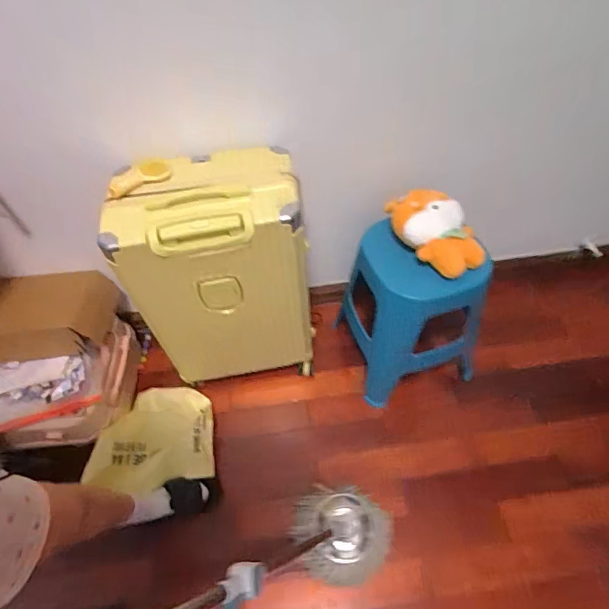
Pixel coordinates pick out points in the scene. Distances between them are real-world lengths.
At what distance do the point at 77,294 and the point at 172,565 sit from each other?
833mm

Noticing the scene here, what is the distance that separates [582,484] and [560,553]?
20.0 centimetres

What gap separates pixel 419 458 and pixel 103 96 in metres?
1.212

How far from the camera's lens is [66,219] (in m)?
1.096

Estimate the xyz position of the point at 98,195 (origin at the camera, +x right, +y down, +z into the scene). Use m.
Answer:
(-0.542, -0.287, 1.073)

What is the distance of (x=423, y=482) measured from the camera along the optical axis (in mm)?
1145

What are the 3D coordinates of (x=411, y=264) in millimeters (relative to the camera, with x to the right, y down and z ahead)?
(267, -99, 1027)

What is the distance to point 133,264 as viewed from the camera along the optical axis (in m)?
0.873

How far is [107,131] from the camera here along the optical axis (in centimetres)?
94.5

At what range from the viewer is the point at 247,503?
1146 mm

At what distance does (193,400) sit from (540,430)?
1.058m

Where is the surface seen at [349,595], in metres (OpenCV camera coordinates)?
(0.113, 0.721, 1.010)

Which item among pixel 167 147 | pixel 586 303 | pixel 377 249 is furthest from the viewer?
pixel 586 303

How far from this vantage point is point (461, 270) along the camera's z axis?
38.31 inches

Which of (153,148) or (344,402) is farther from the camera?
(344,402)

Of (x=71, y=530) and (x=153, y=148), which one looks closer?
(x=71, y=530)

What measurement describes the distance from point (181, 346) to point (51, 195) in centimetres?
51.3

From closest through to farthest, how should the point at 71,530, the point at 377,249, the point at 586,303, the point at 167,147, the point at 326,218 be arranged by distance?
1. the point at 71,530
2. the point at 167,147
3. the point at 377,249
4. the point at 326,218
5. the point at 586,303

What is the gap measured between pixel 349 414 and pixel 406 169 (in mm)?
765

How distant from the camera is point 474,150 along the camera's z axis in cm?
120.9

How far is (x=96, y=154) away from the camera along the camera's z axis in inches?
39.03

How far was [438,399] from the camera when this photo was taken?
53.00 inches
